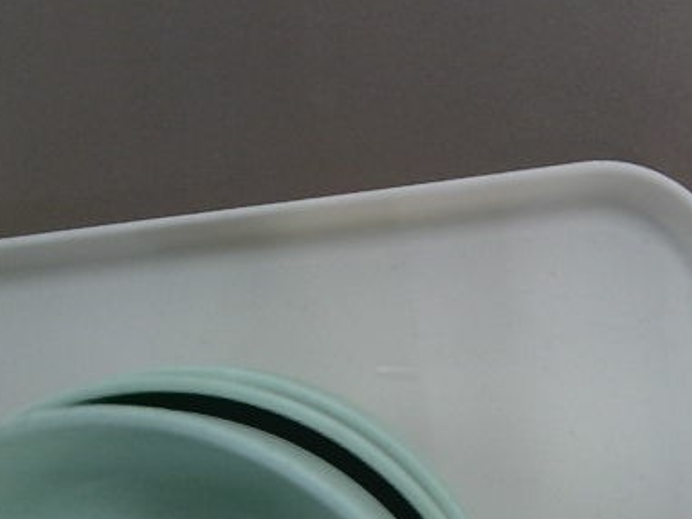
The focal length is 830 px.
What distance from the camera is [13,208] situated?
0.25 metres

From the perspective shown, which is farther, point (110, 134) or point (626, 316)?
point (110, 134)

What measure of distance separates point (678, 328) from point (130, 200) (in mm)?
155

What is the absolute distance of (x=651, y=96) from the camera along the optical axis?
214mm

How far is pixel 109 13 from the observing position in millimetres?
247

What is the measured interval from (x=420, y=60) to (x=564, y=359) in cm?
8.9

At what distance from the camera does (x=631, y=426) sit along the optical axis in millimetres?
212

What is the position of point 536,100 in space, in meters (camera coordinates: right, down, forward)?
(0.050, -0.042, 0.220)

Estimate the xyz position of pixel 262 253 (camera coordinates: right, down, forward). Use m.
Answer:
(-0.023, -0.002, 0.235)

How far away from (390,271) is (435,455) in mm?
52

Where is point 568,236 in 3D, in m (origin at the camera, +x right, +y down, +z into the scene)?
(0.059, -0.006, 0.216)

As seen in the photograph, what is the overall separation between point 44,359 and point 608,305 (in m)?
0.16

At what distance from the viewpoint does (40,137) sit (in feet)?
0.82

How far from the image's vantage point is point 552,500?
0.709ft

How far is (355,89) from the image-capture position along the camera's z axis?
23.1 centimetres

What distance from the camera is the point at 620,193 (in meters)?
0.21

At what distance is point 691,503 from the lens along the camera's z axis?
0.21 metres

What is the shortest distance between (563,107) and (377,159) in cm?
5.1

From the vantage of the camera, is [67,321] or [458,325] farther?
[67,321]

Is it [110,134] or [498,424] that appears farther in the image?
[110,134]
